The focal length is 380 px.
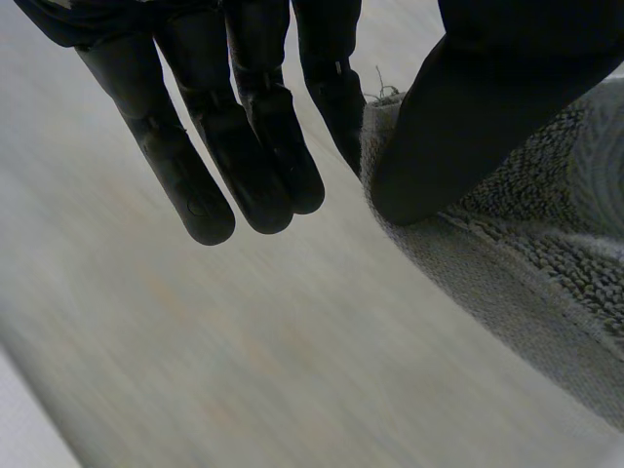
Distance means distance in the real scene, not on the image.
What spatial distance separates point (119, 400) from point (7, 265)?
273 mm

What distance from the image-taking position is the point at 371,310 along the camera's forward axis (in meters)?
0.55

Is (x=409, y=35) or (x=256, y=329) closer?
(x=256, y=329)

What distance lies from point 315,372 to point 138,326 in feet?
0.87

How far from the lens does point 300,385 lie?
1.734 ft

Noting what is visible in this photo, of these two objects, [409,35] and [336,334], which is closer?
[336,334]

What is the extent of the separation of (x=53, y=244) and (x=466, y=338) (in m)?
0.63

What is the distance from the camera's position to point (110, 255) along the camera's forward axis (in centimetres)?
57.9

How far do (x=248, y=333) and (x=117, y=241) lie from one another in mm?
248

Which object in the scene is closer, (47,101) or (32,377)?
(32,377)

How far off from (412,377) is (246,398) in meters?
0.23

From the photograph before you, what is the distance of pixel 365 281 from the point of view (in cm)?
56.1

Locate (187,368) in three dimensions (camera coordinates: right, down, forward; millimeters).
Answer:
(-177, 185, 538)

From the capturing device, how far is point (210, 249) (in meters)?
0.58

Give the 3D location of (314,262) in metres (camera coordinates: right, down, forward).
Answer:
(0.002, 0.038, 0.569)

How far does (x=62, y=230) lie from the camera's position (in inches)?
23.18

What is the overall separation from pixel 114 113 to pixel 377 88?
0.44 m

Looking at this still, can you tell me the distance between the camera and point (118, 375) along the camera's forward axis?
1.763ft

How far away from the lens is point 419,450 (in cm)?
50.5

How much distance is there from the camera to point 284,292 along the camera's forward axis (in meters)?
0.56

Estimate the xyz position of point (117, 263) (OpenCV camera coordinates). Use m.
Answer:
(-0.295, 0.040, 0.576)
